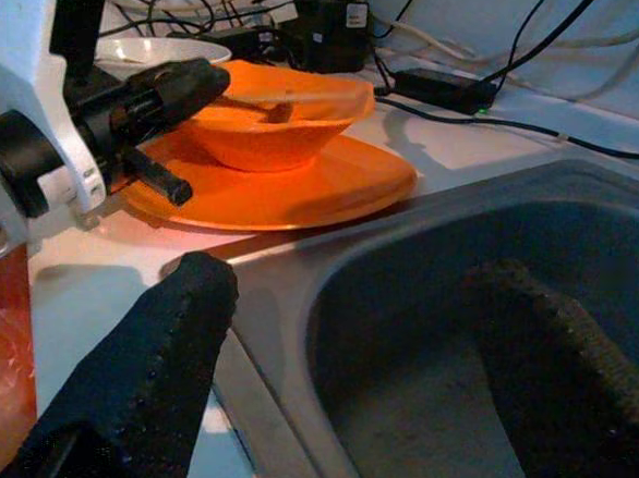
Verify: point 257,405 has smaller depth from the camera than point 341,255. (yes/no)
Yes.

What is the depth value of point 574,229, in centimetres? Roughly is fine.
From the viewpoint of this photo, point 574,229 is 37 cm away.

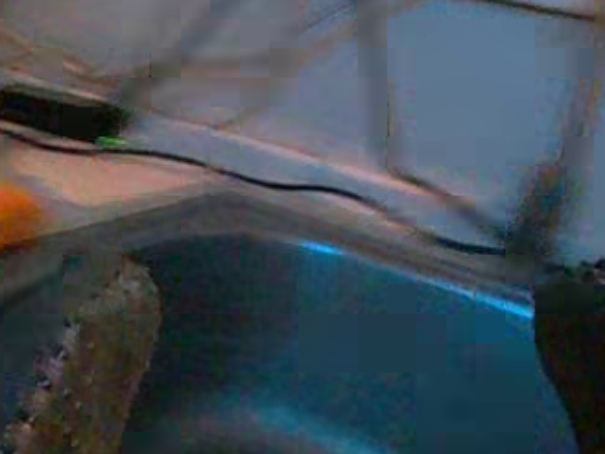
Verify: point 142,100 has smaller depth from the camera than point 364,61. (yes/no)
No.

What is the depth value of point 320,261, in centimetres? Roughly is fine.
From the viewpoint of this photo, point 320,261 is 56 cm away.

